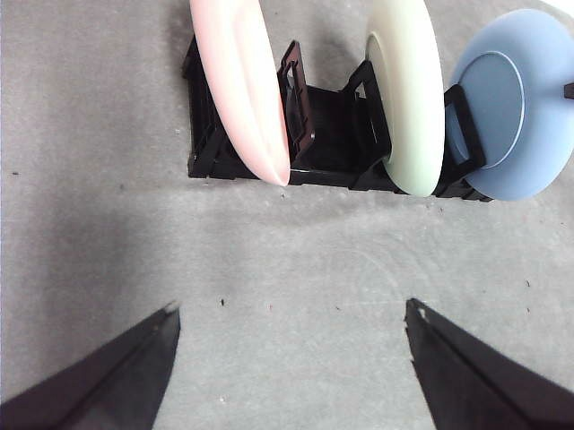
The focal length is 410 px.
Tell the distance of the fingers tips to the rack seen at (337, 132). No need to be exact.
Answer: 14 in
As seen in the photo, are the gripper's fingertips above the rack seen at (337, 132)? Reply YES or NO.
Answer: NO
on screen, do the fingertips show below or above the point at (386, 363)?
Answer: above
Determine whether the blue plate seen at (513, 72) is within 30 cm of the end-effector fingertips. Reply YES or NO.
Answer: NO
